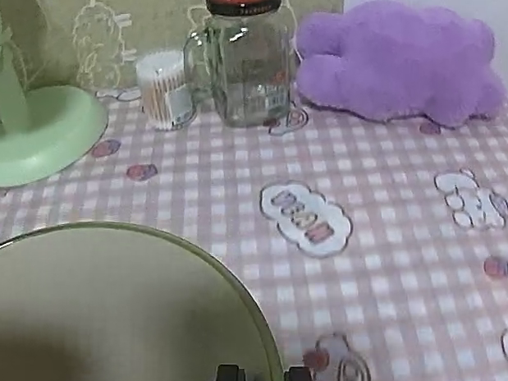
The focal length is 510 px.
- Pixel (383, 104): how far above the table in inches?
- 1.0 inches
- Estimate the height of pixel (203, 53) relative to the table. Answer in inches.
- 3.3 inches
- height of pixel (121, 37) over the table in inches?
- 2.6 inches
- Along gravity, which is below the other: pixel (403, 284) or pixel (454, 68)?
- Pixel (403, 284)
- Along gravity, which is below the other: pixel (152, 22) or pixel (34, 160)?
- Pixel (34, 160)
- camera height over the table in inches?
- 12.2 inches
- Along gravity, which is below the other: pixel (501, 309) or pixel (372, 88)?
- Pixel (501, 309)
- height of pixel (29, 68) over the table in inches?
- 1.7 inches
